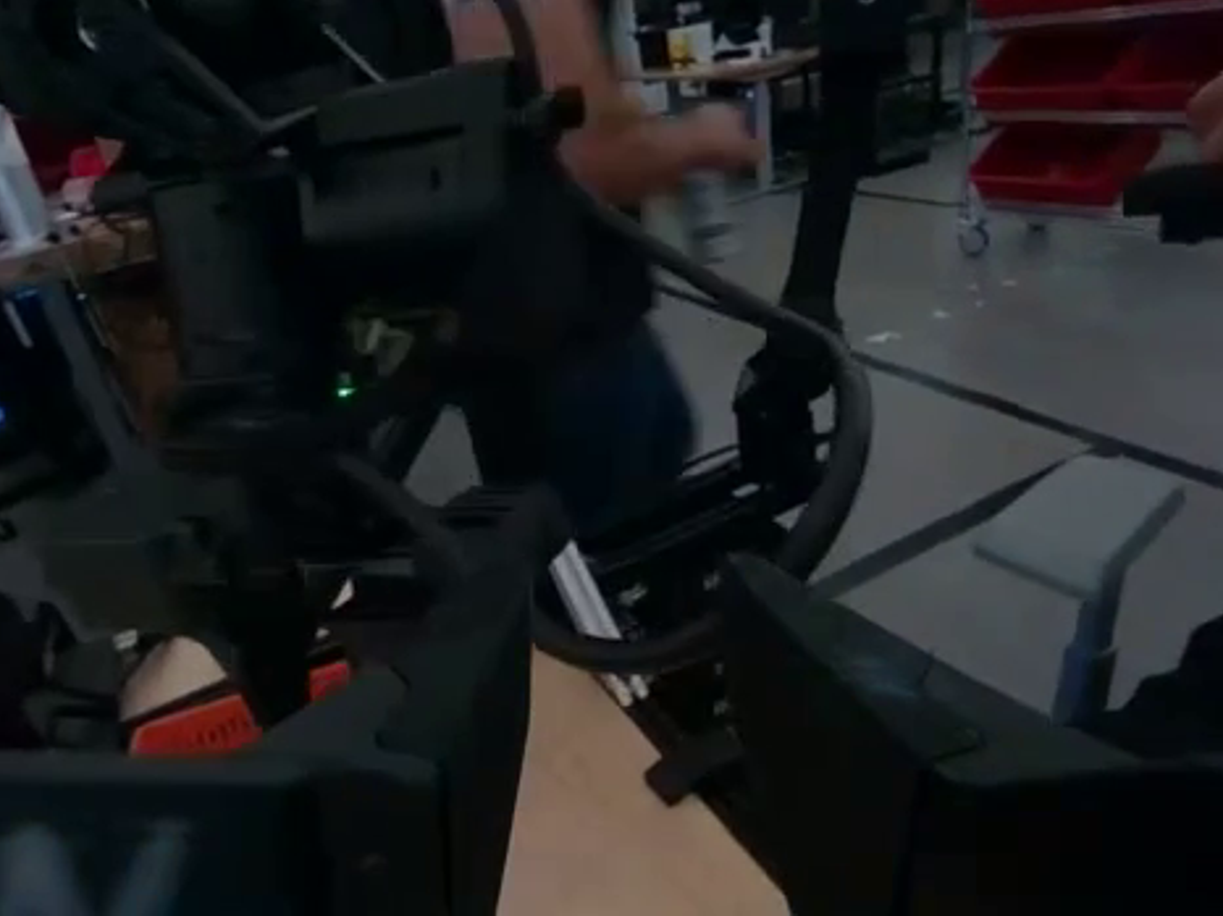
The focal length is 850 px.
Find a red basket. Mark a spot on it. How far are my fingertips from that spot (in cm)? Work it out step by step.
Where the fingertips would meet: at (640, 600), depth ≈ 11.0 cm
Red basket: at (1048, 66), depth ≈ 326.1 cm
Ahead = object depth - fingertip depth = 326.1 - 11.0 = 315.1 cm
Right of the fingertips ≈ 187.3 cm
Down from the fingertips ≈ -151.0 cm
Straight-line distance = sqrt(ahead^2 + right^2 + down^2) = sqrt(315.1^2 + 187.3^2 + (-151.0)^2) = 396.4 cm
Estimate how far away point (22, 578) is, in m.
2.563
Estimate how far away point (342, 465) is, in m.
0.261
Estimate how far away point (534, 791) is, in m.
0.508
